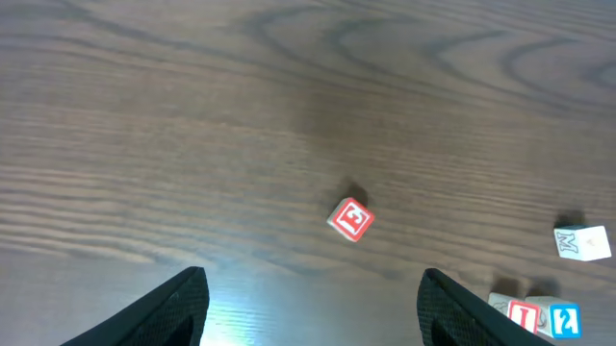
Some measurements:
For the fingers to line up with the block located at (x=582, y=243), the hand should shift twenty-seven centimetres right.
The camera depth at the block located at (x=582, y=243) is thirty centimetres.
